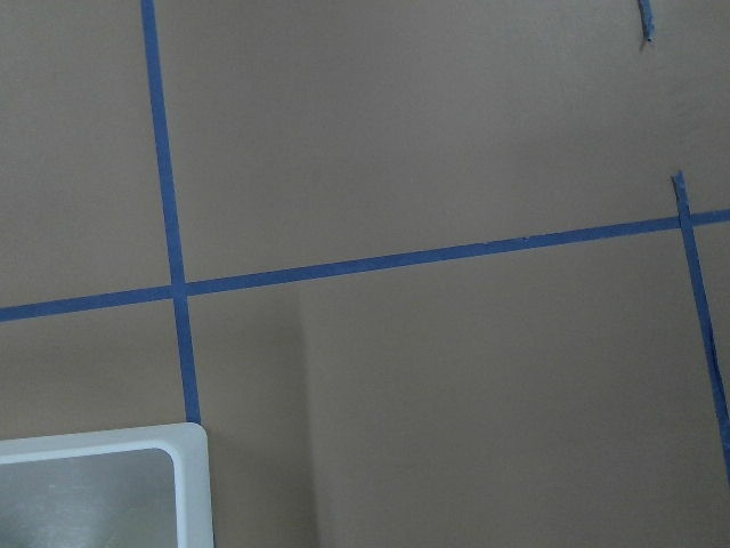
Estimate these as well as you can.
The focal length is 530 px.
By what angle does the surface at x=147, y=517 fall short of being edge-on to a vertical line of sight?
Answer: Approximately 86°.
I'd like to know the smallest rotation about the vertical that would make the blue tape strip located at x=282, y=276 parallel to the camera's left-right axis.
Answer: Approximately 8°.
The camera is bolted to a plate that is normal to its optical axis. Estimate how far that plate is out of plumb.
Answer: Approximately 83°.
